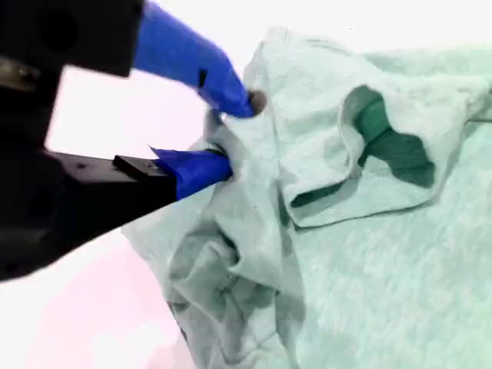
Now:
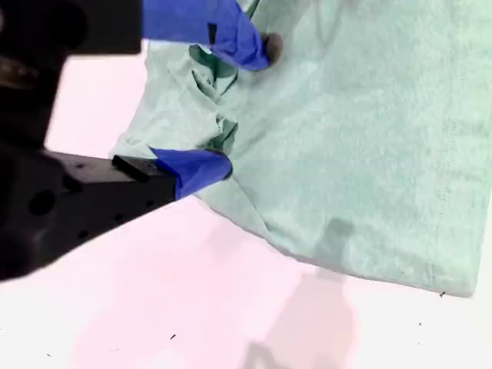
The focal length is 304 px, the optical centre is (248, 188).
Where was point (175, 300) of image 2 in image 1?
out of view
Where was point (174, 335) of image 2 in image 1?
out of view
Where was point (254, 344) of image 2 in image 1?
out of view
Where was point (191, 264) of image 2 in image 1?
out of view
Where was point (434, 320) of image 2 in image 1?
out of view
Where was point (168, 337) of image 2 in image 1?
out of view
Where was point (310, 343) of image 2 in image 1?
out of view
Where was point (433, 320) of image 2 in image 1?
out of view
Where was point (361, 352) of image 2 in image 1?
out of view
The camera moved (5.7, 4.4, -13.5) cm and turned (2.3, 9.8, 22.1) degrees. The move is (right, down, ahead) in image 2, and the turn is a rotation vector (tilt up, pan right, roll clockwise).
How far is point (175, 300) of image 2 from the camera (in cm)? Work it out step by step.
Match in image 1: out of view, so can't triangulate
Estimated depth ~ 21.0 cm
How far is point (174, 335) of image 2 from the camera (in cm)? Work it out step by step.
Match in image 1: out of view, so can't triangulate
Estimated depth ~ 20.5 cm
